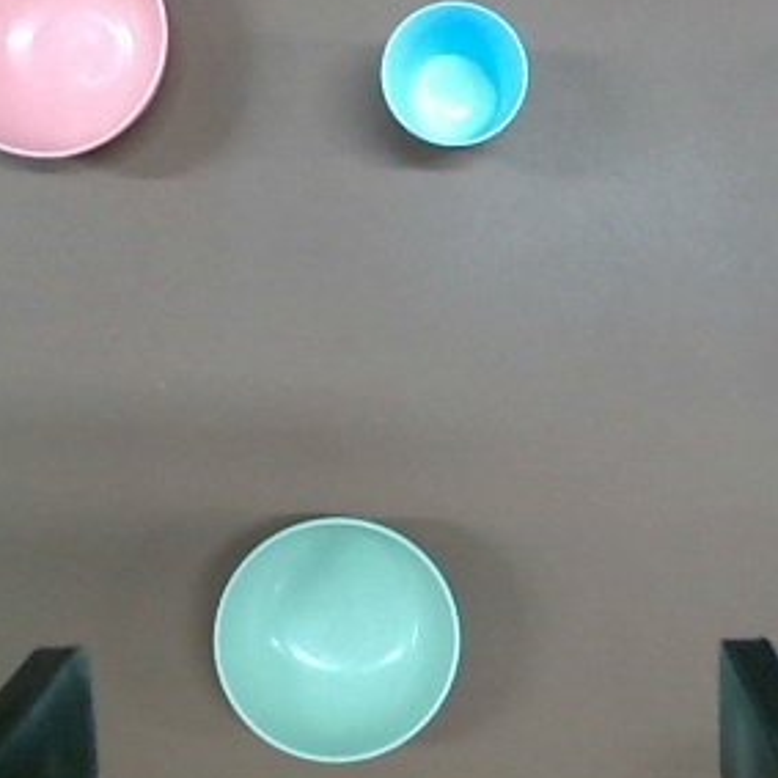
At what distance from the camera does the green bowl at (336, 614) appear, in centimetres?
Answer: 62.6 centimetres or so.
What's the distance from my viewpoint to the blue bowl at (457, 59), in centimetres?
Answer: Approximately 63.3 centimetres.
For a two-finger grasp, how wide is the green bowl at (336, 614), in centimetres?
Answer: My estimate is 13.6 centimetres.
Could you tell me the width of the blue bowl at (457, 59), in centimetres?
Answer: roughly 8.0 centimetres
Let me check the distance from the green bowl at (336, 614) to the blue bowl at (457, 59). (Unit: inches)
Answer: Roughly 13.2 inches in a straight line.
